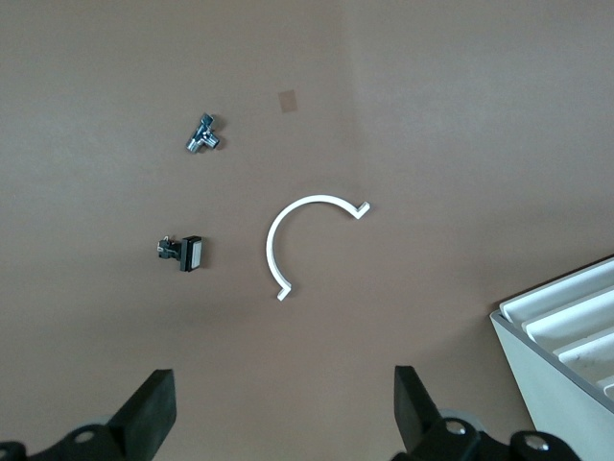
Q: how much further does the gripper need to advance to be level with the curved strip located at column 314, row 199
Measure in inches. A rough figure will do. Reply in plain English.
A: The remaining forward travel before the fingers are even with the curved strip located at column 314, row 199 is 16 inches.
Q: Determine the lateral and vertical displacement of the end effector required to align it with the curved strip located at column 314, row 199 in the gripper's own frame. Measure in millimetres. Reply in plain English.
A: The alignment correction needed for the curved strip located at column 314, row 199 in the gripper frame is 16 millimetres to the right and 80 millimetres up.
